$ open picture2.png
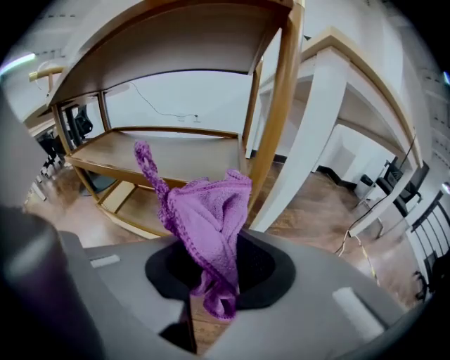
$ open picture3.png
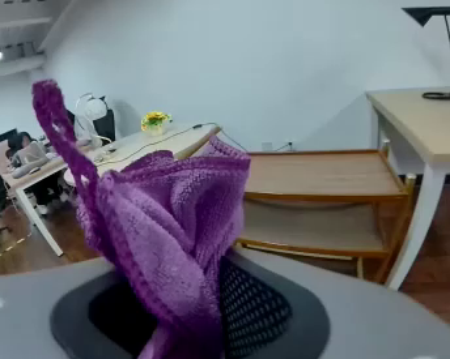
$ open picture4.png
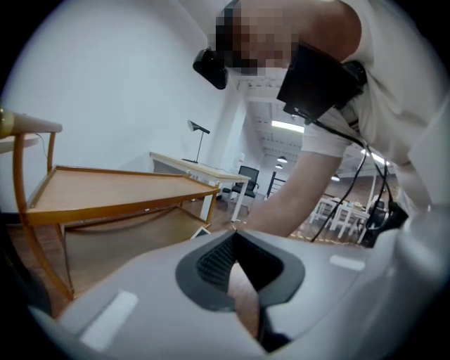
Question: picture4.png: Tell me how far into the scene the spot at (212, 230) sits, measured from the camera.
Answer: about 47.2 inches

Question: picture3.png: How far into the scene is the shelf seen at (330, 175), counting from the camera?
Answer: about 22.1 inches

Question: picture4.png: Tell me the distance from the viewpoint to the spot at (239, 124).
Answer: about 86.7 inches

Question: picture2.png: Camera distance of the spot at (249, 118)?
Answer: about 11.0 inches

